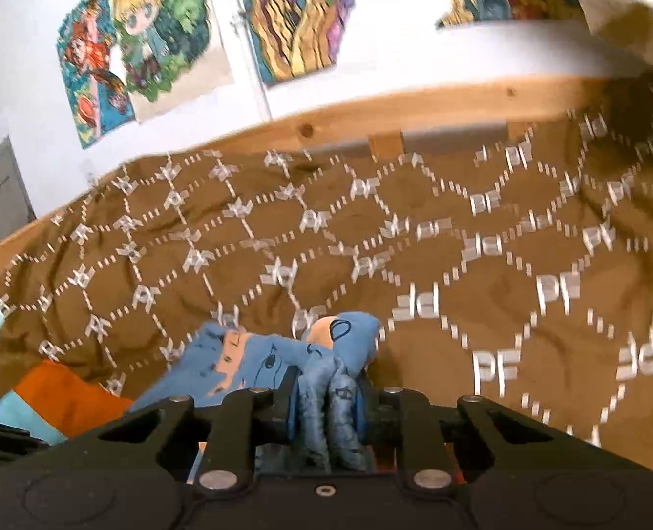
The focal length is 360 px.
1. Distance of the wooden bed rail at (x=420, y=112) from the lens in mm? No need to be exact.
438
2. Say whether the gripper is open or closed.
Closed on the blue fabric
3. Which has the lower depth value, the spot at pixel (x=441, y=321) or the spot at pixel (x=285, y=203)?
spot at pixel (x=441, y=321)
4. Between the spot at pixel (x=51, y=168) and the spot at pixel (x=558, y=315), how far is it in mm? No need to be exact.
1227
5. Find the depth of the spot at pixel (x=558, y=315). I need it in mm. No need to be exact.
198
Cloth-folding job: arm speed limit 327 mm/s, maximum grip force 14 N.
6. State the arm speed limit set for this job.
The arm speed limit is 327 mm/s.
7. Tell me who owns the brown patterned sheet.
Can't tell from the photo
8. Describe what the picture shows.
A black gripper holds a bunched piece of blue fabric in front of a brown sheet with a white pattern, with a wooden rail and colourful pictures on a white wall behind.
